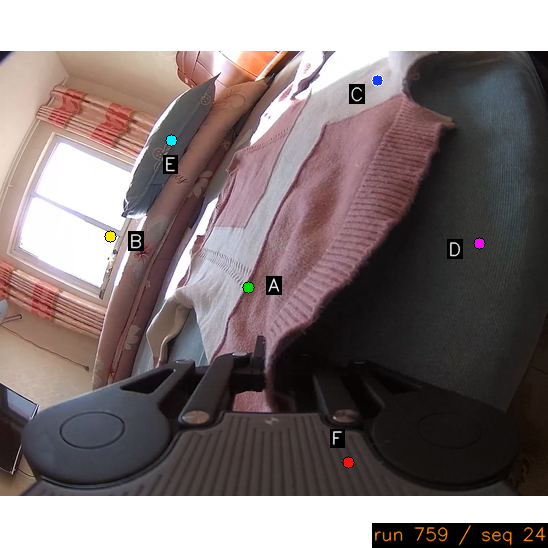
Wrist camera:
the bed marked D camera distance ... 8.5 centimeters
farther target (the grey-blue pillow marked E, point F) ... the grey-blue pillow marked E
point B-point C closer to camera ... point C
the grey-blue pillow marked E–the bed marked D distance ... 107.2 centimeters
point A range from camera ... 25.2 centimeters
